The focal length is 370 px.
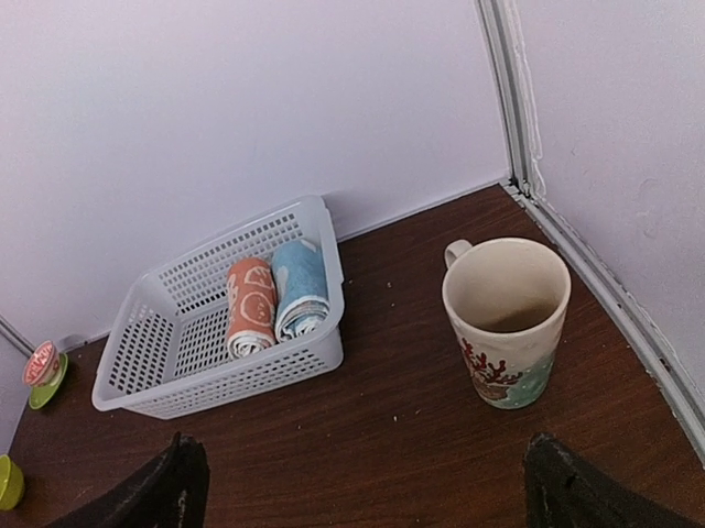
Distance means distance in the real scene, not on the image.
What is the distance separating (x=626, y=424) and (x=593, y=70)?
35.2 centimetres

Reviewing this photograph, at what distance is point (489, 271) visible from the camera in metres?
0.293

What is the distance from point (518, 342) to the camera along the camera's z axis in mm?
219

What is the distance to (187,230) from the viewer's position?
57.3 centimetres

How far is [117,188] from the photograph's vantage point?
507 mm

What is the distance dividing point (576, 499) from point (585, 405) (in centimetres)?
27.9

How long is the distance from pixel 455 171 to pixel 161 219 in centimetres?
48.6

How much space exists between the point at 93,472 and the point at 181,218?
0.434 metres

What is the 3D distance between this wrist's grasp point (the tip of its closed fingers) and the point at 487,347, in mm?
163

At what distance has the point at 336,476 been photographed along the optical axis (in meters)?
0.318

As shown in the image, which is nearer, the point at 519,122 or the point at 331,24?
the point at 331,24

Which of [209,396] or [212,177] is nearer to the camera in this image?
[209,396]

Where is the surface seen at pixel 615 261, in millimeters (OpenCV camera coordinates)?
(315, -1, 384)

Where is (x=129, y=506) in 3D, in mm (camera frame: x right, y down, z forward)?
(-48, 51, 56)

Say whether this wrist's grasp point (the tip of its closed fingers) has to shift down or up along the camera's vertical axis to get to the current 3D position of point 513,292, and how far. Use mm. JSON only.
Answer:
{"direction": "up", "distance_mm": 29}

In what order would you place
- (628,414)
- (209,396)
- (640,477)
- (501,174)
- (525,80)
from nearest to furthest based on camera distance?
(640,477) < (628,414) < (209,396) < (525,80) < (501,174)

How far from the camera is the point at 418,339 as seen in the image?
40.8cm

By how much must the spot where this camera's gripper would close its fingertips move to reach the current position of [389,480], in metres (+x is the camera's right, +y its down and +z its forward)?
(0.027, 0.145, 0.208)

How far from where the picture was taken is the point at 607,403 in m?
0.271

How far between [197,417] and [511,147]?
615 mm

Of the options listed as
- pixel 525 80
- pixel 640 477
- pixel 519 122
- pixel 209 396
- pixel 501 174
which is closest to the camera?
pixel 640 477

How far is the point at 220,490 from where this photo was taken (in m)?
0.339

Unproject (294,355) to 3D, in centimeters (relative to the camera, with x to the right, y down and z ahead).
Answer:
(-6.1, 9.1, 35.2)

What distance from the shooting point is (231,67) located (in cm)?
43.4

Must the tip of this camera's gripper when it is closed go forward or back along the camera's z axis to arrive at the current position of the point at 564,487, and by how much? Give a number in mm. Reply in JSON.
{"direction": "back", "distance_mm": 24}

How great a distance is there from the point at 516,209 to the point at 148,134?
0.550 m
